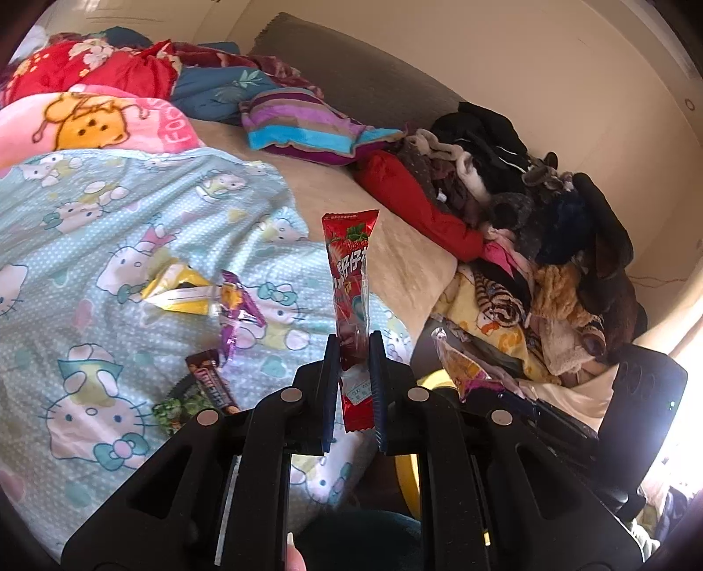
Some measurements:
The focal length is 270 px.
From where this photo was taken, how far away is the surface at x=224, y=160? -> 46.6cm
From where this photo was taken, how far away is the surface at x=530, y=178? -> 81.8cm
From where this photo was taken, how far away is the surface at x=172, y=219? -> 28.1cm
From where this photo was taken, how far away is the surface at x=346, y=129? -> 77.0cm
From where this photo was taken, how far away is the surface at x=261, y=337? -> 26.7cm
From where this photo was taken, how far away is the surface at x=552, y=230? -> 72.3cm
